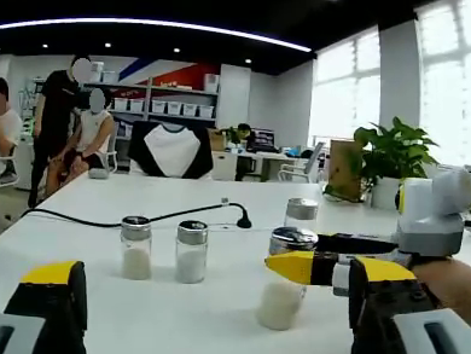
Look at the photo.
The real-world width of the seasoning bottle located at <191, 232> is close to 1.8 inches.
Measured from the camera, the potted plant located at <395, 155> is 30.0 inches away.
